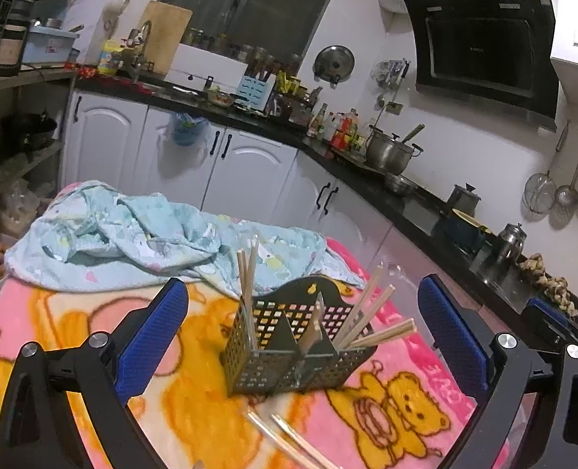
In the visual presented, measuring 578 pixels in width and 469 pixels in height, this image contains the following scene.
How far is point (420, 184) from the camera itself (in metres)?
1.39

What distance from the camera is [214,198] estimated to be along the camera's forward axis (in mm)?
1492

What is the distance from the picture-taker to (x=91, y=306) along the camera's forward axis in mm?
330

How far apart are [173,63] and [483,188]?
1.91 m

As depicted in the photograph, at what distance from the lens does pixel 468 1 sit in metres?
0.72

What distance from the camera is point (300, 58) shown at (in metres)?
1.72

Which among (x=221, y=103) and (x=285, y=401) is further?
(x=221, y=103)

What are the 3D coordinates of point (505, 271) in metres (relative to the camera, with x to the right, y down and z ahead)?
(0.649, 0.133, 0.670)

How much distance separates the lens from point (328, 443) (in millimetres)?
293

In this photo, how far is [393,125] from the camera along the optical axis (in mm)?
1625

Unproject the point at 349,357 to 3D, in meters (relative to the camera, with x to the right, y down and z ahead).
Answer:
(0.077, 0.164, 0.343)

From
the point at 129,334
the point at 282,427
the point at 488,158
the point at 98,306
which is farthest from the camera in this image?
the point at 488,158

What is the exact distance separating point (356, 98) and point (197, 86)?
3.887ft

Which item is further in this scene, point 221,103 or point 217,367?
point 221,103

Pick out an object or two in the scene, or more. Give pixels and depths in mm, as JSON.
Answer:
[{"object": "dark perforated utensil basket", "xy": [295, 354], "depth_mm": 299}, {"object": "crumpled pale blue cloth", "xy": [138, 235], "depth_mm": 473}, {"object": "pink bear-print blanket", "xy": [396, 414], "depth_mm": 361}]

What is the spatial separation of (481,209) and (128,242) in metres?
1.29

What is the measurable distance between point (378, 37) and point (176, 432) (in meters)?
2.43

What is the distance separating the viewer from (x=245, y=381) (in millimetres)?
312
